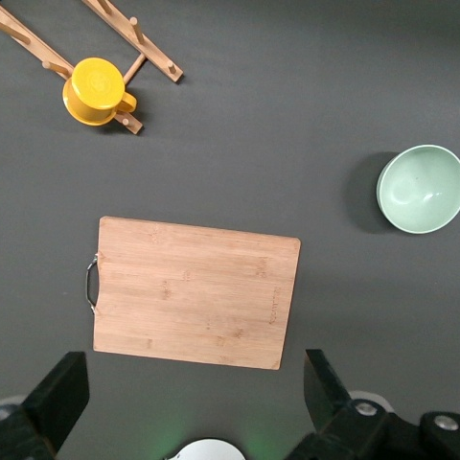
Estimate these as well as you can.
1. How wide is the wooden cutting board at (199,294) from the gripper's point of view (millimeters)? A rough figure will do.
324 millimetres.
